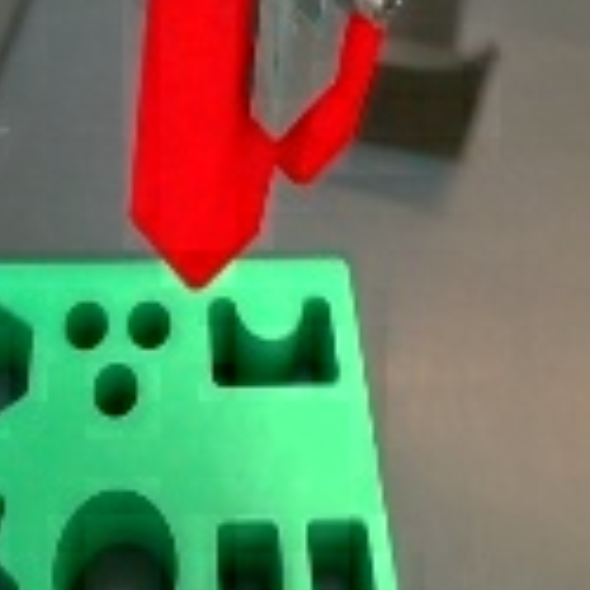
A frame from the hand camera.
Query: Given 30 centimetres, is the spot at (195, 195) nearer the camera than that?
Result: yes
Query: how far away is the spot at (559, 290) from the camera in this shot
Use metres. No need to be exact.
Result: 0.48
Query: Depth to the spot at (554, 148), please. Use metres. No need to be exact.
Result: 0.53
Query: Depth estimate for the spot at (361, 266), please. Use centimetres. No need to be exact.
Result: 46
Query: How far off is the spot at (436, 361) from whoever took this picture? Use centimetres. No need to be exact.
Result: 44
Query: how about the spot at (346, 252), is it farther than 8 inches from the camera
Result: yes
